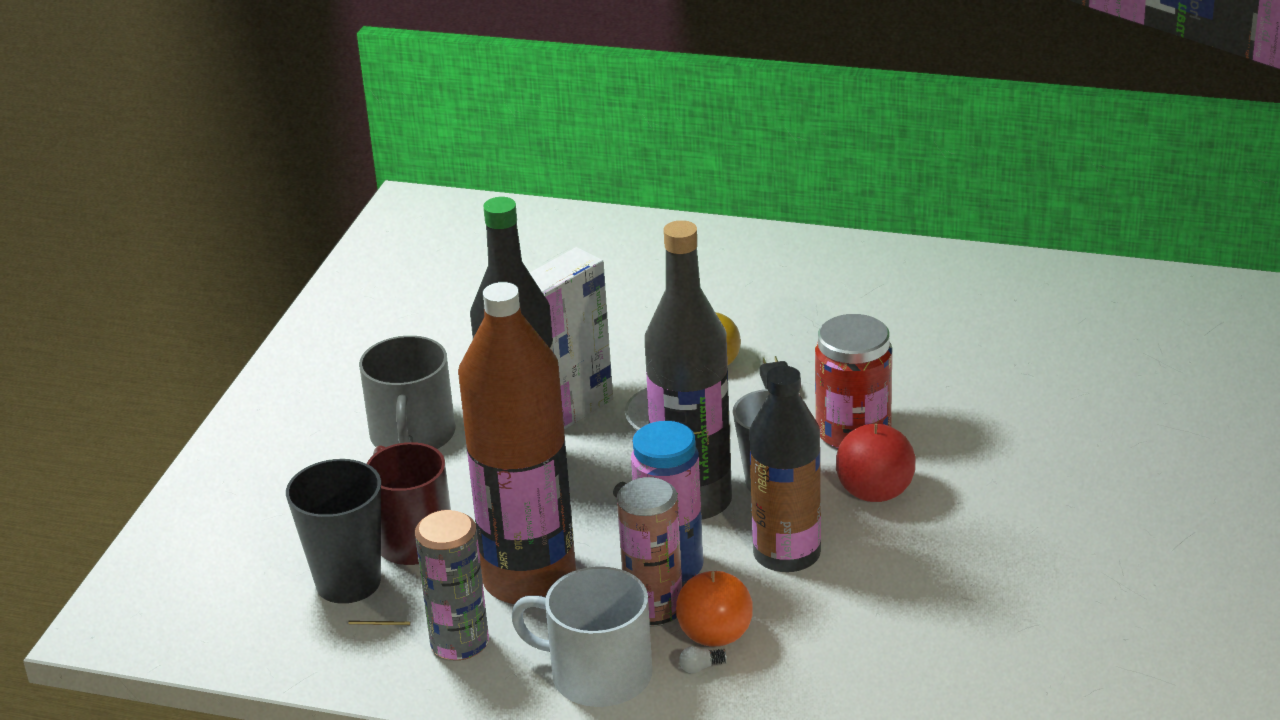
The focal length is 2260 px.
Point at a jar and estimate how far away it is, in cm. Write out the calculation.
Pixel: (852, 376)
Edge pixels: (854, 314), (854, 429)
Size in the image = 429 - 314 = 115 px
True size ~ 11.2 cm
Depth = focal length * true size / size in the image = 2260 * 11.2 / 115 = 220.1 cm
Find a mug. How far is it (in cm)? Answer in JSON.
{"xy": [407, 392], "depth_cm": 221.6}
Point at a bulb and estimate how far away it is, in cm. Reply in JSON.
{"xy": [700, 658], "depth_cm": 196.0}
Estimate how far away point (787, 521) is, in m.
2.046
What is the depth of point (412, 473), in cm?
214.5
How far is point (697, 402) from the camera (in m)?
2.073
